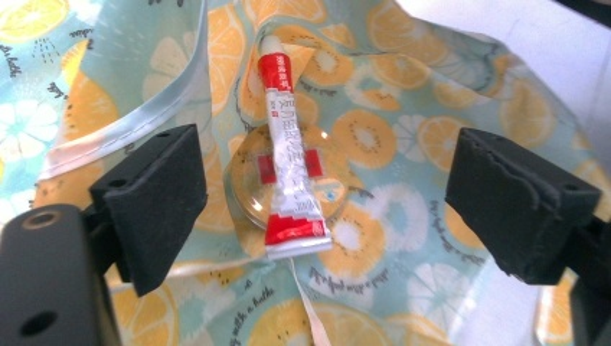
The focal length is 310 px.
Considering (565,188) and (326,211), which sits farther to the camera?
(326,211)

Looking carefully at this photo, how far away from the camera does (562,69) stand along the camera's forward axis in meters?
0.293

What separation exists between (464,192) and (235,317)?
4.78 inches

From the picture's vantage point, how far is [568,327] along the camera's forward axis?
191mm

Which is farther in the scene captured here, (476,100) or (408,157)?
(476,100)

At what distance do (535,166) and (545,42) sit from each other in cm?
32.2

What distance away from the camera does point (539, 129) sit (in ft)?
0.650

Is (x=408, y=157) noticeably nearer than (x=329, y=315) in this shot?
No

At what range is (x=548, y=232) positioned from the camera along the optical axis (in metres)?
0.067

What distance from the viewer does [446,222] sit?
0.686 feet

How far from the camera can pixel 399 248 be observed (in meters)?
0.197

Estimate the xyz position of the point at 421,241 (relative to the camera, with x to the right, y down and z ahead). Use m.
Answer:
(0.076, 0.045, 0.201)

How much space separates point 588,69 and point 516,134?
0.548ft

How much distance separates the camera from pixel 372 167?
8.61 inches

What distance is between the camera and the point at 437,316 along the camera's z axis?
18.3 cm

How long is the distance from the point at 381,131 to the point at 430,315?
126 millimetres

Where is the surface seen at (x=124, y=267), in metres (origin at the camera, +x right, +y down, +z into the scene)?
(-0.040, 0.021, 0.069)
